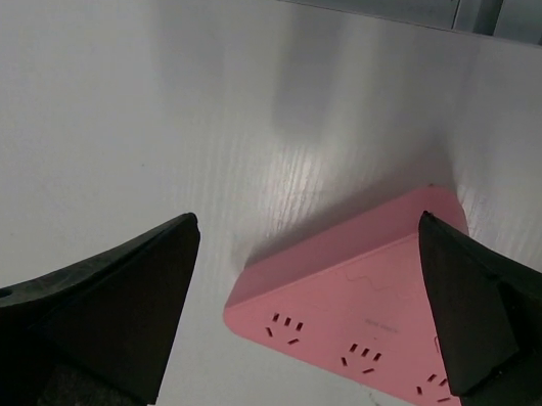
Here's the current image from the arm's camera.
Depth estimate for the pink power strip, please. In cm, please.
Approx. 19 cm.

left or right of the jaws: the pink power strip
Right.

